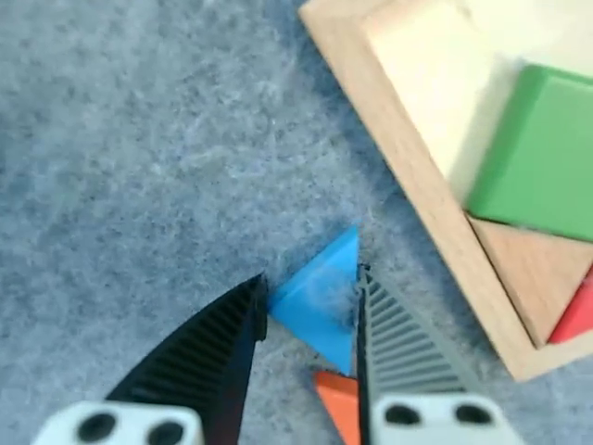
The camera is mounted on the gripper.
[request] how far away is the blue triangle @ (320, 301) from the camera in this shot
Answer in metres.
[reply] Close to 0.116 metres.
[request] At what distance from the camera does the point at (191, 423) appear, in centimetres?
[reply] About 7.2 centimetres from the camera.
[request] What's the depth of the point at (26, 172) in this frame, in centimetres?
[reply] Close to 10.8 centimetres.
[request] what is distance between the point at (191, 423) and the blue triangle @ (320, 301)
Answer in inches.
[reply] Best guess: 2.0 inches.
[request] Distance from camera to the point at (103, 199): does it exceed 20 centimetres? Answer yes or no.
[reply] no
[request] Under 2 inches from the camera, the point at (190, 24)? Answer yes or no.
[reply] no
